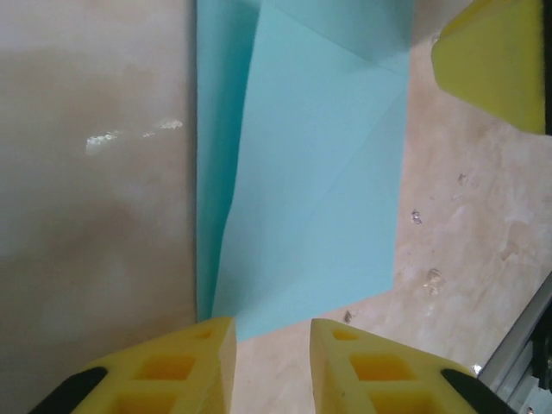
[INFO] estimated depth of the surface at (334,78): 116 mm
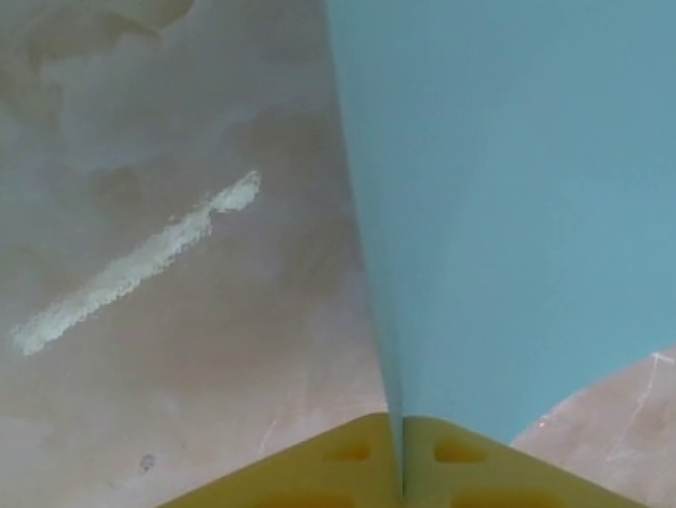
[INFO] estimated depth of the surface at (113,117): 180 mm
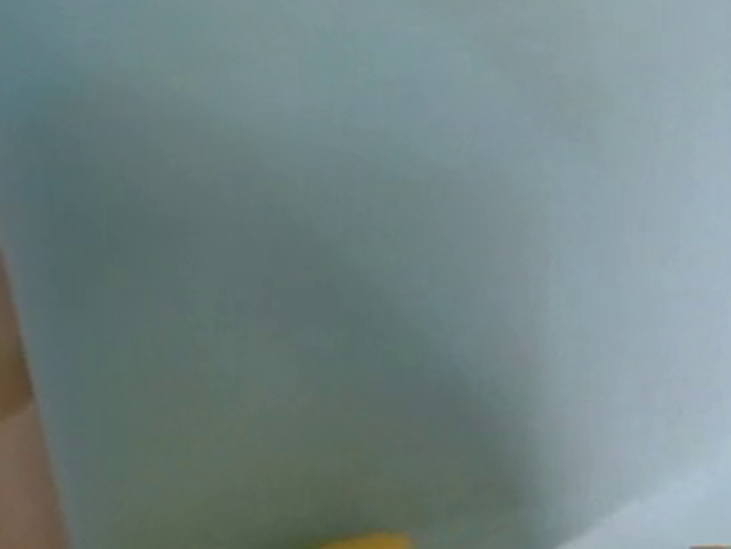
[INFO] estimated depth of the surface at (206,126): 81 mm
